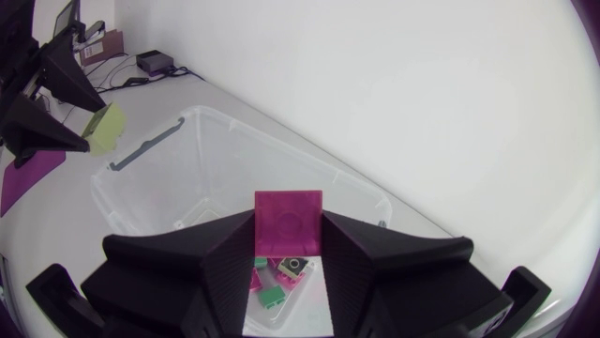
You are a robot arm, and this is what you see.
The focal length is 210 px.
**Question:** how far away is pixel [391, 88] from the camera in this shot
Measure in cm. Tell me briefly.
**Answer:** Close to 38.0 centimeters.

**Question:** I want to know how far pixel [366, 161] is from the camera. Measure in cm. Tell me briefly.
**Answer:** Around 49.6 centimeters.

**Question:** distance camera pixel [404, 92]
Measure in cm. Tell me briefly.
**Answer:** Roughly 36.6 centimeters from the viewpoint.

